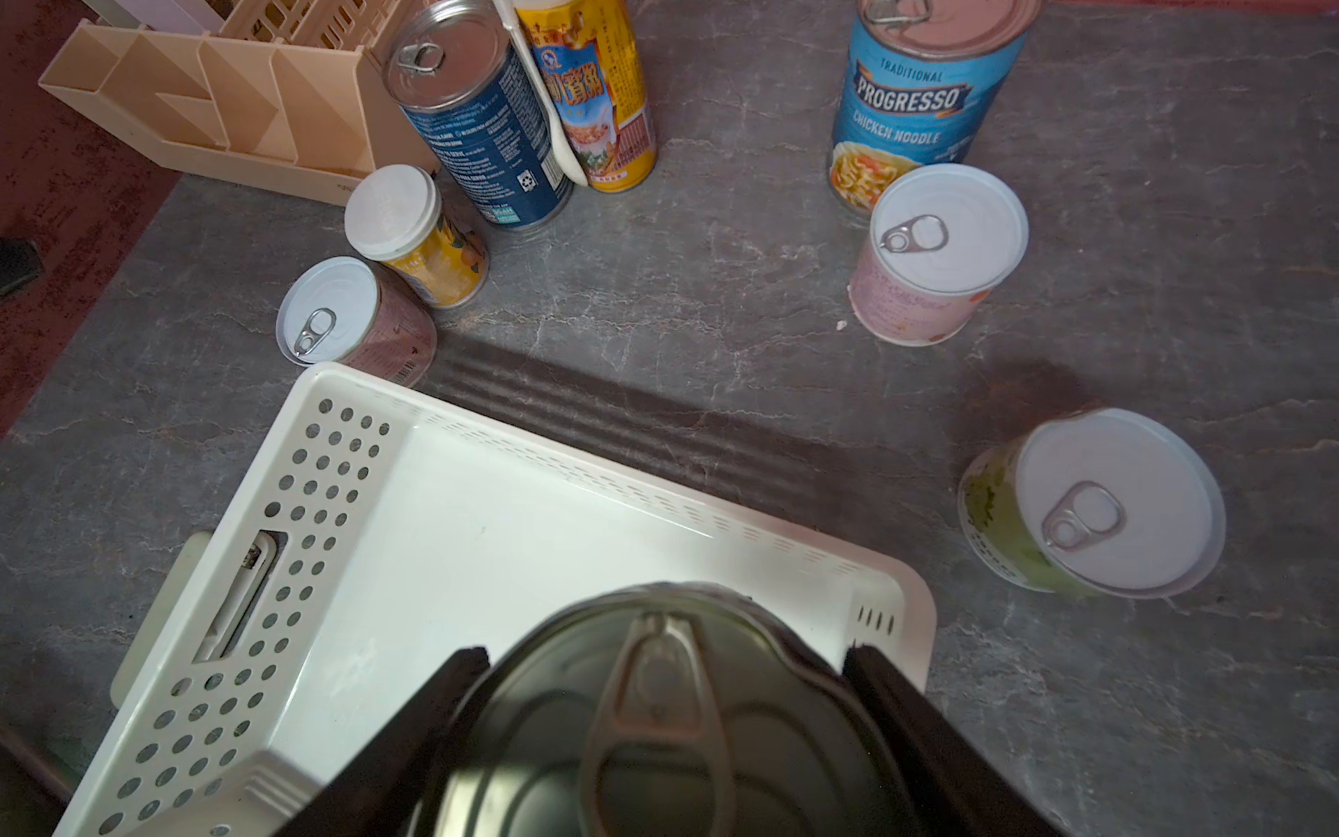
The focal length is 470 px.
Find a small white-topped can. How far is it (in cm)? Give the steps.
Location: (946, 242)
Edges: (877, 203), (983, 298)
Span in the image = √((983 − 877)² + (298 − 203)²) = 142 px
True span ≈ 7.3 cm
Distance = focal length × true span / span in the image = 470 × 7.3 / 142 = 24.2 cm
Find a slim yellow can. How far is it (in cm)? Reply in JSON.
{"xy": [579, 33], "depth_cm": 26.7}
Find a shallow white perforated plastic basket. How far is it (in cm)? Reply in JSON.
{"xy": [448, 524], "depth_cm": 31.3}
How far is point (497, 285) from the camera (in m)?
0.37
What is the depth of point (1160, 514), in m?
0.20
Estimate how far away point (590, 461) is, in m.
0.22
